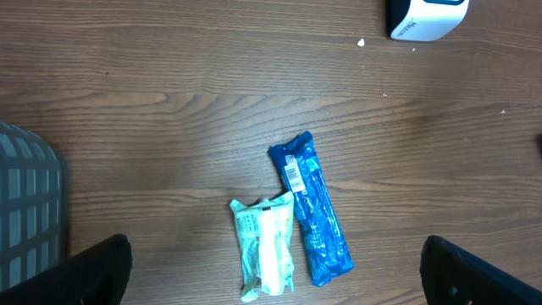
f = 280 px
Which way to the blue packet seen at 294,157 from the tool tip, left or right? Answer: right
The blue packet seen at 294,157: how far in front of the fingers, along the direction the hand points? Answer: 24.3 centimeters
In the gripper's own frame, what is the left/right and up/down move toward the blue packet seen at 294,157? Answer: right by 2.8 centimeters and down by 8.7 centimeters
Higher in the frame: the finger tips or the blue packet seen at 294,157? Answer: the blue packet seen at 294,157
